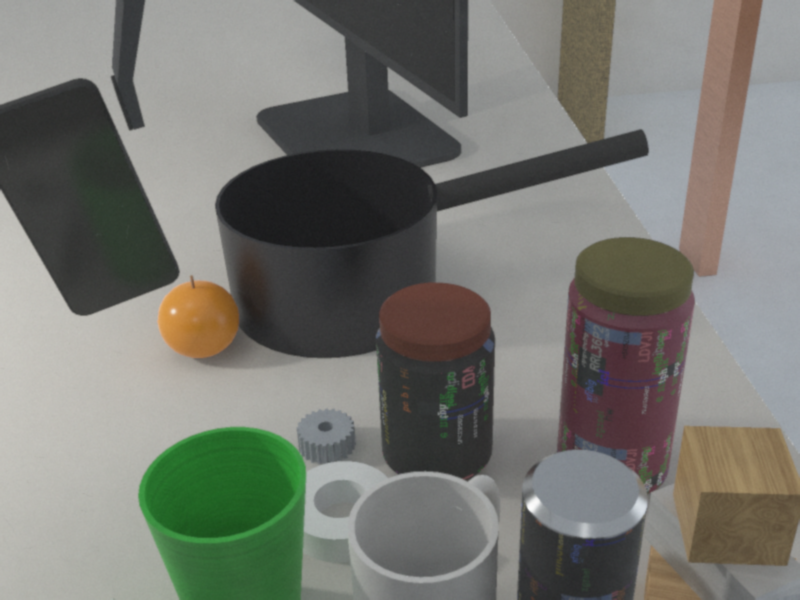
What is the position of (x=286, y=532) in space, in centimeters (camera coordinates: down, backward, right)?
(11.0, -45.9, -5.4)

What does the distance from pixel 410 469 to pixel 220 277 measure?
30.7 centimetres

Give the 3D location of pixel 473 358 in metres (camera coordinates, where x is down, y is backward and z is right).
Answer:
(0.034, -0.562, 0.042)

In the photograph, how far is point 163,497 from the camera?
490 millimetres

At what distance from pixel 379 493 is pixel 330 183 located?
415 millimetres

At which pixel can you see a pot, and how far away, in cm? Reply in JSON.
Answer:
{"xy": [348, 210], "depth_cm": 84.2}

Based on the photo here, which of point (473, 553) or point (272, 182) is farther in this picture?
point (272, 182)

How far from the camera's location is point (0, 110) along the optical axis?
49.0 cm

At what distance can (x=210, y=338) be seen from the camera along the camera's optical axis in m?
0.706

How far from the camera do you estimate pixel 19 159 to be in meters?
0.508

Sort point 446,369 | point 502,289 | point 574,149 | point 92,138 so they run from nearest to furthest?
point 92,138, point 446,369, point 574,149, point 502,289

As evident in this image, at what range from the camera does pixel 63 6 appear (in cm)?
155.5

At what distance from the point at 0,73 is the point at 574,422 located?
40.48 inches

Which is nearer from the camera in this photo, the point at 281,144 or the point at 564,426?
the point at 564,426

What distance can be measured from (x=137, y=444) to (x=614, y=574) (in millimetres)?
360

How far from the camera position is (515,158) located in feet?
3.332

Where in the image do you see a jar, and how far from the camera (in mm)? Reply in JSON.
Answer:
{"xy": [626, 353], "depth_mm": 529}

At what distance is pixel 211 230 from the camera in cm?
90.3

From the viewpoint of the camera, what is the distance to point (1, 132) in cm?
49.6
